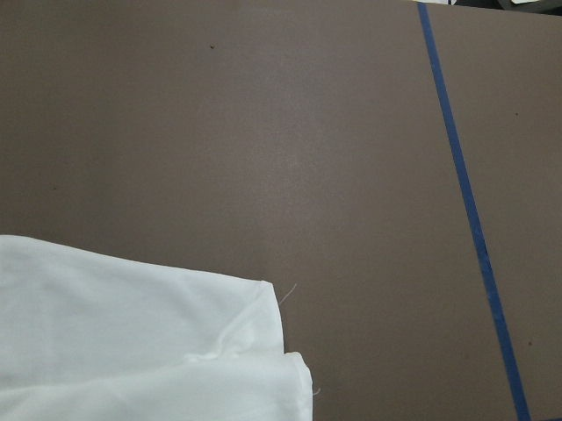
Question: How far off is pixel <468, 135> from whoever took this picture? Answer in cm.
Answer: 37.3

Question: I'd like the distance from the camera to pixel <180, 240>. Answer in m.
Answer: 0.289

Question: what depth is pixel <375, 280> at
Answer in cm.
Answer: 30.5

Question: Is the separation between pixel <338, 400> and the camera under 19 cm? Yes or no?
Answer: No

